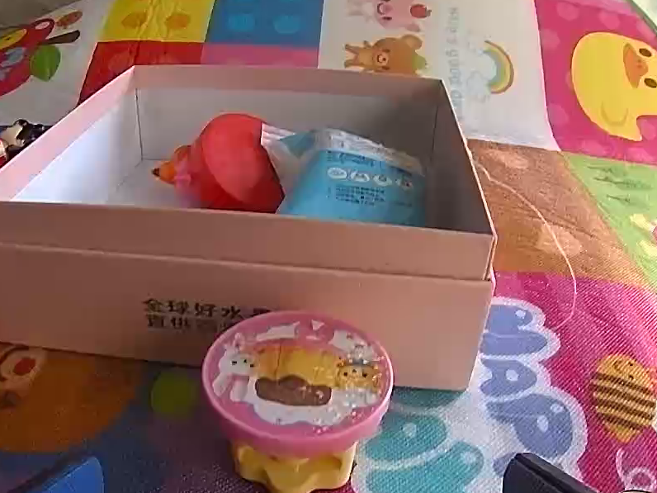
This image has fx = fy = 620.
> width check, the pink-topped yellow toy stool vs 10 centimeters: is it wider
No.
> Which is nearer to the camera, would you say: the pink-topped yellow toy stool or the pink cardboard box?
The pink-topped yellow toy stool is closest.
